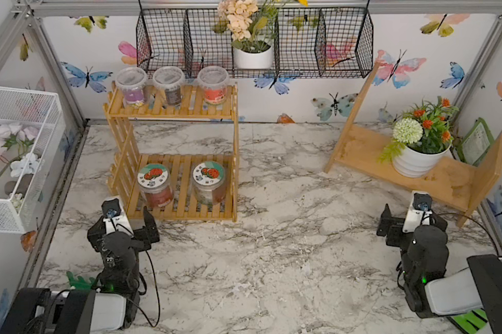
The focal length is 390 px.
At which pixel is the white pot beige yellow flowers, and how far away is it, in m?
(249, 20), 0.837 m
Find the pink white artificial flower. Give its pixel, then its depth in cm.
(9, 141), 75.5 cm
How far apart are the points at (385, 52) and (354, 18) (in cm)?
18.3
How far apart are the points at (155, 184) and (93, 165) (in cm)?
28.8
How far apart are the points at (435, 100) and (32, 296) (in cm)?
89.4
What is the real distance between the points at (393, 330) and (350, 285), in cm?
12.5
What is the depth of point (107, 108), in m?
0.87
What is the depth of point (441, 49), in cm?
106.3
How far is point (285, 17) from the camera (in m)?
0.96
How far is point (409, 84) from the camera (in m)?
1.15
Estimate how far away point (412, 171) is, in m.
0.99
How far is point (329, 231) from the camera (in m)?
0.99
